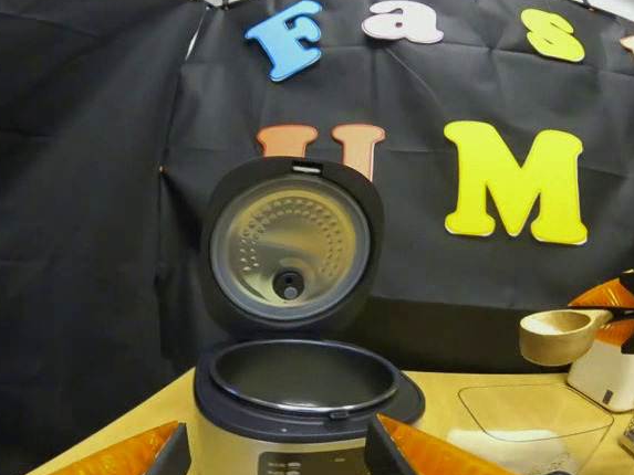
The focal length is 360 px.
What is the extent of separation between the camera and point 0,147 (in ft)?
1.77

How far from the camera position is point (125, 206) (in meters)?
0.81

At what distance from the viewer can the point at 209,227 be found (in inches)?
14.78

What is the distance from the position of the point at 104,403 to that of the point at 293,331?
0.69 meters

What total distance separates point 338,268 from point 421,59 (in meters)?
0.71

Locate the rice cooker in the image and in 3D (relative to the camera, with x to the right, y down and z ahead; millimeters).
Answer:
[295, 420], at (-13, 152, 225)

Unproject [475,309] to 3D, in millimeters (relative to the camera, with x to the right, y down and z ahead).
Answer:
(338, 163, 674)

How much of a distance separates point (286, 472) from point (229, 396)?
0.292 ft

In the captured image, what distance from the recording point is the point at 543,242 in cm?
63.7

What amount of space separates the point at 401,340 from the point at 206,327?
48.9 cm

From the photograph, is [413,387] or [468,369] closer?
[413,387]

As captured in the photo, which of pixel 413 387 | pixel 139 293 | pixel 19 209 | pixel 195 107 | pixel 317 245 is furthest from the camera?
pixel 195 107

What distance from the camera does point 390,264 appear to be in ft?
2.42

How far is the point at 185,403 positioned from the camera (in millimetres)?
456

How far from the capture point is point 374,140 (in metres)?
0.80

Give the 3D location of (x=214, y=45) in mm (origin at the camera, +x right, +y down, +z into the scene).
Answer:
(-316, -744, 975)

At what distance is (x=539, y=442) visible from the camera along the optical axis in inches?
13.37

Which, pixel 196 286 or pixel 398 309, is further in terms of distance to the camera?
pixel 196 286

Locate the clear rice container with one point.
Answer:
(528,420)

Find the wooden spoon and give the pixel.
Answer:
[555,335]
